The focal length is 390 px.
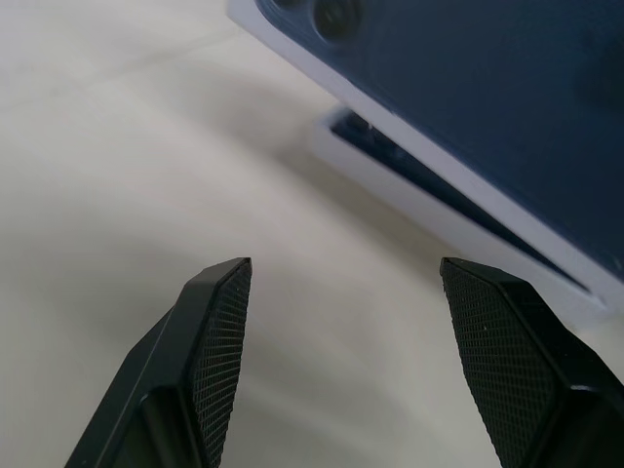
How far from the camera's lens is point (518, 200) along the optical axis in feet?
0.454

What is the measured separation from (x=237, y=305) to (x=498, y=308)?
55mm

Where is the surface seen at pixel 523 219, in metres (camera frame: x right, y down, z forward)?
(0.078, -0.006, 0.143)

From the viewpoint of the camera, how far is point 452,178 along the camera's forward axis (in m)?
0.147

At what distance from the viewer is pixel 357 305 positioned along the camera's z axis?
0.156 m

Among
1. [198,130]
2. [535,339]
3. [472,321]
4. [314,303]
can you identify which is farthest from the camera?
[198,130]

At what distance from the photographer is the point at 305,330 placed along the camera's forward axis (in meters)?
0.142

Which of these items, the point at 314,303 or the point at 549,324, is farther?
the point at 314,303

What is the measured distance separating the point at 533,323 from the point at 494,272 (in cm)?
2.0

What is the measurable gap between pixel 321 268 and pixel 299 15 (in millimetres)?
97

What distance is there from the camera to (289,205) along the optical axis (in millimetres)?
186

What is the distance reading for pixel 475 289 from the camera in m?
0.084

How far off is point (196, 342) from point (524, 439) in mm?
58

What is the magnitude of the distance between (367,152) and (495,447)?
0.157 m

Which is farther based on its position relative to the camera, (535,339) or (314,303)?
(314,303)

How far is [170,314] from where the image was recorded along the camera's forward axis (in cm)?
7.1

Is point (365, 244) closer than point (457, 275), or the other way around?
point (457, 275)

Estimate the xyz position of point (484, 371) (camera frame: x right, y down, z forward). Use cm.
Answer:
(3.5, 2.8, 7.9)

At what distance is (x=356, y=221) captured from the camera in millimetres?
188

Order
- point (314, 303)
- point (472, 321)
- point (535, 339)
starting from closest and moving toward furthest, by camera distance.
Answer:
point (535, 339) < point (472, 321) < point (314, 303)

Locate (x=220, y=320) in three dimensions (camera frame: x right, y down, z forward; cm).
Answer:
(-1.8, 1.6, 7.5)

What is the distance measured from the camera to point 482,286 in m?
0.081
